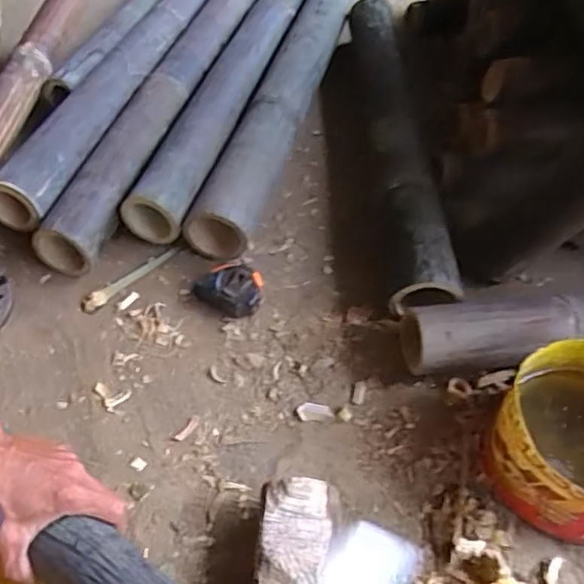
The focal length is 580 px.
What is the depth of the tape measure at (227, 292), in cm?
69.5
